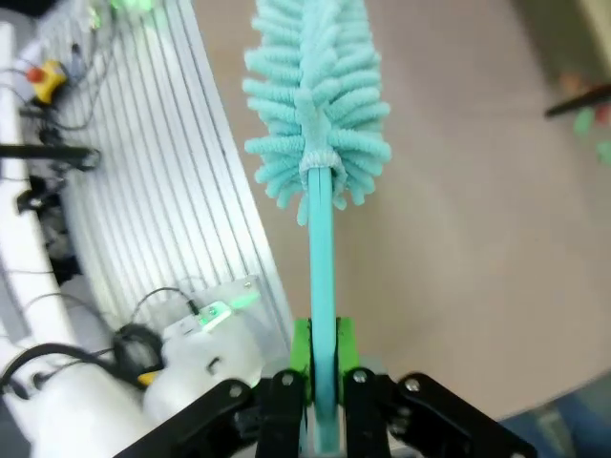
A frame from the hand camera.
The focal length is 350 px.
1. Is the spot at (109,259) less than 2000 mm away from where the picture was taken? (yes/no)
yes
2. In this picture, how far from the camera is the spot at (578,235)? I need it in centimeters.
32.8 cm
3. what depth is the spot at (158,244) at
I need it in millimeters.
645 mm
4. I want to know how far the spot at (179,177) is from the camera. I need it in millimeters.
603 mm
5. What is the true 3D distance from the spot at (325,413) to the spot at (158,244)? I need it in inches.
23.5 in
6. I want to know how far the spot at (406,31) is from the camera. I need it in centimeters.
35.3 cm
